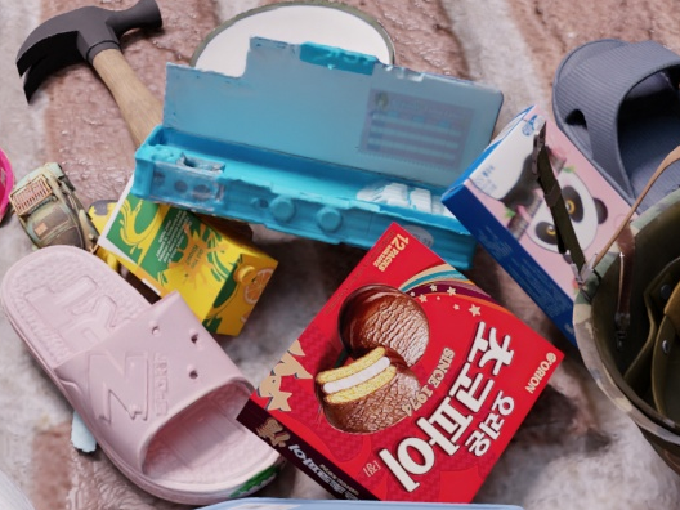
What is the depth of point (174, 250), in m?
0.776
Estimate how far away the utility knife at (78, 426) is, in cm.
80.6
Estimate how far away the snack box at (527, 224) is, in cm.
74.9
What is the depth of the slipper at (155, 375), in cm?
73.6
